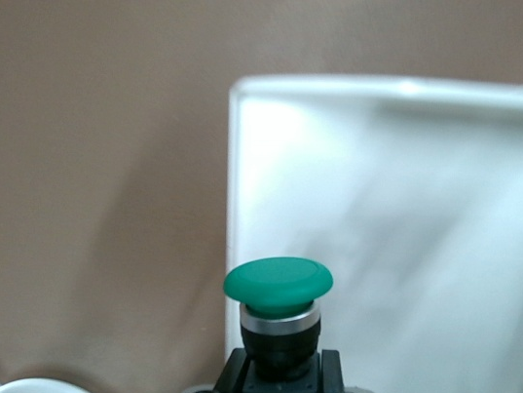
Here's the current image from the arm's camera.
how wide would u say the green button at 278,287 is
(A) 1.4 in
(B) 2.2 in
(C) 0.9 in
(A)
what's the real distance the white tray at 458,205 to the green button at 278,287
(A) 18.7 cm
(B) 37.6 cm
(A)
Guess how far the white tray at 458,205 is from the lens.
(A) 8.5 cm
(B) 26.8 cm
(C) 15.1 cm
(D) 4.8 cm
(B)
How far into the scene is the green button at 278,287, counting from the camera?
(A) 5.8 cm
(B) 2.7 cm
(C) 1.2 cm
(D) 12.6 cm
(D)
